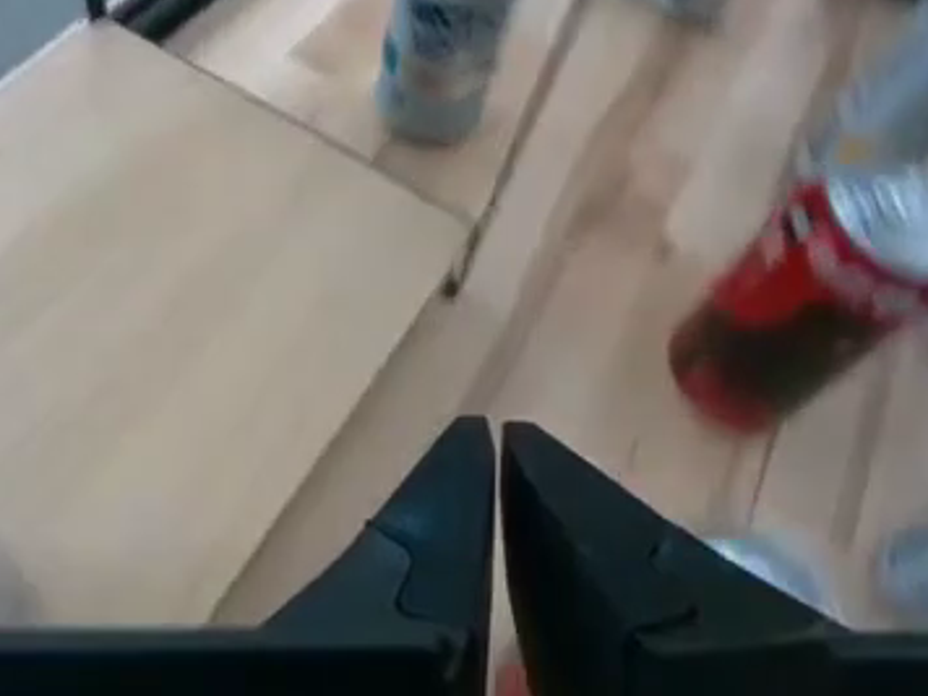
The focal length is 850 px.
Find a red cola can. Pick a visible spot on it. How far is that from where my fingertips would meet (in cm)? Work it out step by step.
Where the fingertips would meet: at (497, 455), depth ≈ 11.0 cm
Red cola can: at (856, 259), depth ≈ 28.0 cm
Forward = object depth − fingertip depth = 28.0 − 11.0 = 17.0 cm
Right of the fingertips ≈ 13.6 cm
Down from the fingertips ≈ -3.5 cm
Distance = √(forward² + right² + down²) = √(17.0² + 13.6² + (-3.5)²) = 22.1 cm
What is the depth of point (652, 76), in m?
0.50
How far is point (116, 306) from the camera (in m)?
0.30
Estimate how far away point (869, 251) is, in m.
0.28
